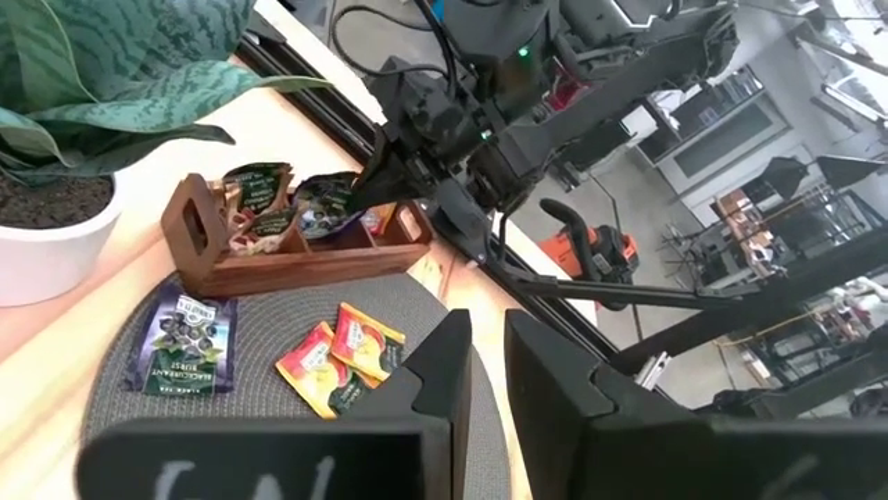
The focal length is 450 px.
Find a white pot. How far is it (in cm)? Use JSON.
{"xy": [47, 256], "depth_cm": 23.9}
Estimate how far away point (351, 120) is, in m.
0.604
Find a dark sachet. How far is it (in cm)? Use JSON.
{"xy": [183, 349], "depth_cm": 30.6}
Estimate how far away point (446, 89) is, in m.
0.382
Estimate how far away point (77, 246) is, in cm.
24.8
